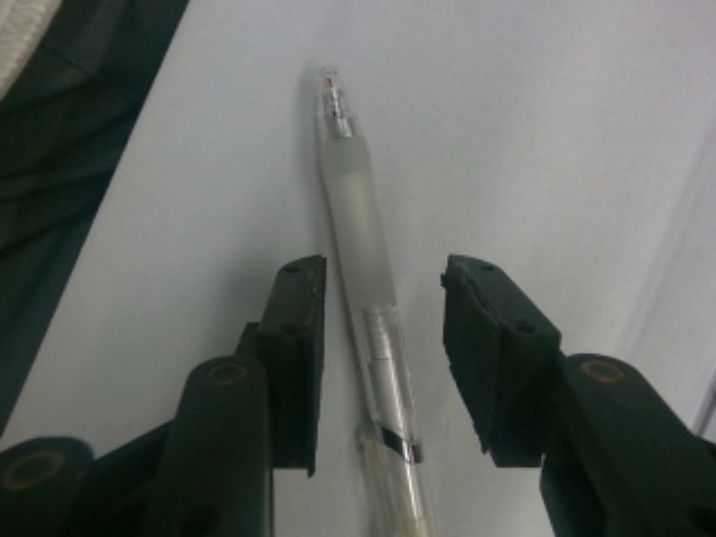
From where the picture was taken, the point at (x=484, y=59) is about one hundred twenty-eight millimetres away.
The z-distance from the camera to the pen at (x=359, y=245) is one hundred fifteen millimetres.
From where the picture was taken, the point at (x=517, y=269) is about one hundred thirty-nine millimetres away.
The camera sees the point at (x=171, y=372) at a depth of one hundred thirteen millimetres.
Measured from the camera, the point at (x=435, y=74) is one hundred twenty-four millimetres away.
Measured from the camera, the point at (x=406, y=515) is one hundred twenty-seven millimetres away.
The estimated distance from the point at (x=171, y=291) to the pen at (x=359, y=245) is forty-five millimetres.
